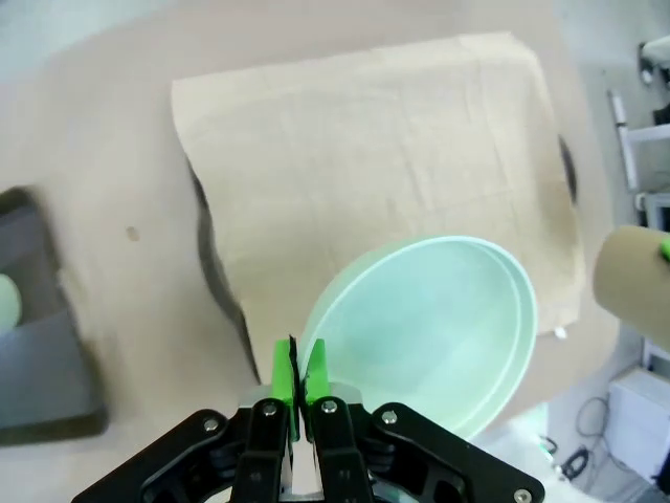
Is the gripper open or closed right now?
The gripper is closed, pinching the rim of a container.
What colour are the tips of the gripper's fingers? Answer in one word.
Green
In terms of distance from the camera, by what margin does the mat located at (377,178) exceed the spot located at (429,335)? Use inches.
~8.0 inches
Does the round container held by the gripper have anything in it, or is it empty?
It is empty.
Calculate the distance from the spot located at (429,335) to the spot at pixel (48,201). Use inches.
~15.7 inches
